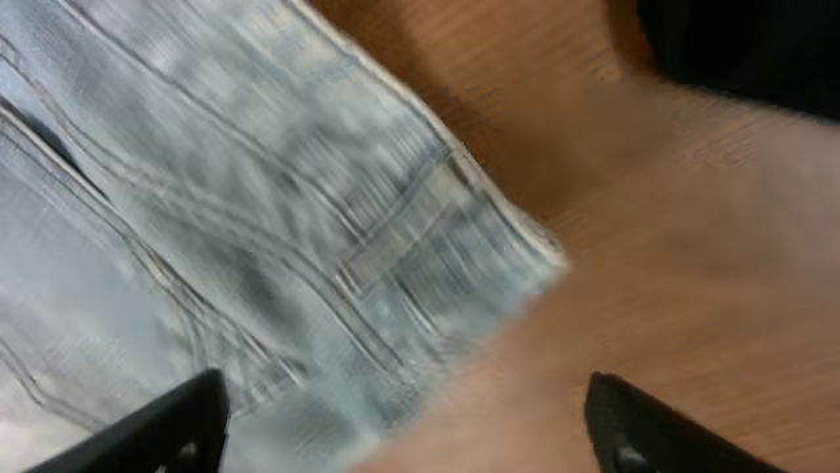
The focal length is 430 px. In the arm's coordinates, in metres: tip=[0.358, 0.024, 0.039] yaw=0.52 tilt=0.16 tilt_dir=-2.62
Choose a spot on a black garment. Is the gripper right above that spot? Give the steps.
Black garment: pixel (751, 47)
Going straight down, the gripper lands at: (440, 279)
Offset right in the picture ≈ 0.067 m
Offset up in the picture ≈ 0.070 m
Picture right, in the arm's axes = (cos(yaw), sin(yaw)) = (cos(0.52), sin(0.52)) = (0.868, 0.497)
Picture up, in the arm's axes = (-sin(yaw), cos(yaw)) = (-0.497, 0.868)
Move = offset right × picture right + offset up × picture up = 0.067 × (0.868, 0.497) + 0.070 × (-0.497, 0.868) = (0.023, 0.094) m
Goal = tip + move = (0.358, 0.024) + (0.023, 0.094) = (0.381, 0.118) m
Length of the move = √(0.023² + 0.094²) = 0.097 m
Lined up (within 0.02 m)? 0.097 ≥ 0.02, so no
